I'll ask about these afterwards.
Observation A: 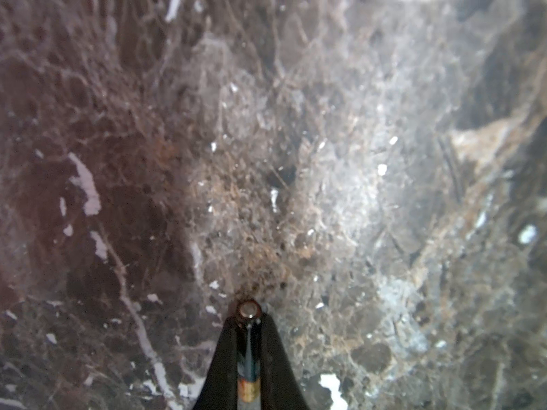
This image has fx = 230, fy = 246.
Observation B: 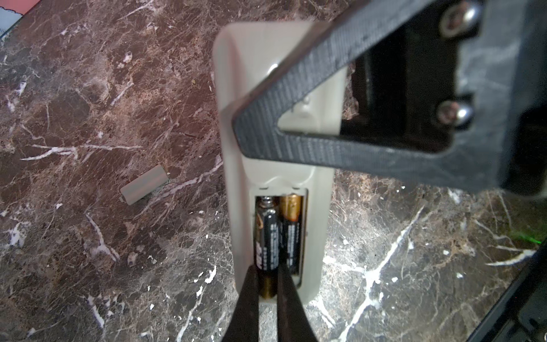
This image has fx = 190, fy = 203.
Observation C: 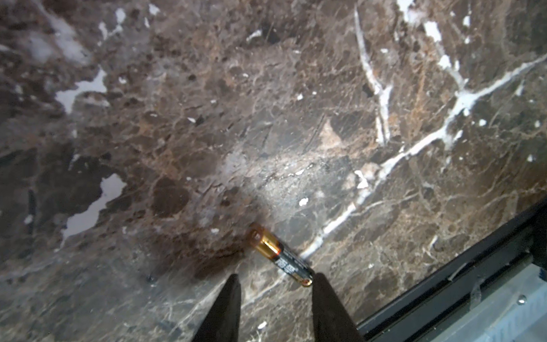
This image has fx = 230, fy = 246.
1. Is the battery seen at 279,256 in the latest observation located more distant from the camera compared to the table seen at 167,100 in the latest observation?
Yep.
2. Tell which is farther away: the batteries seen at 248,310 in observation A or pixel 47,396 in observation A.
Pixel 47,396 in observation A.
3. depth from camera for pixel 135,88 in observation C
About 9.0 centimetres.
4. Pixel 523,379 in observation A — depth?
About 10.9 centimetres.
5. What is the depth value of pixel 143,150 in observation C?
About 9.7 centimetres.
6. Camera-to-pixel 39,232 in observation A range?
About 8.0 centimetres.
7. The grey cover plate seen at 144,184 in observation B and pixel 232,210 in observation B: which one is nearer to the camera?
Pixel 232,210 in observation B.
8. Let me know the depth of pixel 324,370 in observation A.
About 10.7 centimetres.
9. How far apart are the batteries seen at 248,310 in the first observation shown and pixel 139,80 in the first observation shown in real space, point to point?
About 8.3 centimetres.
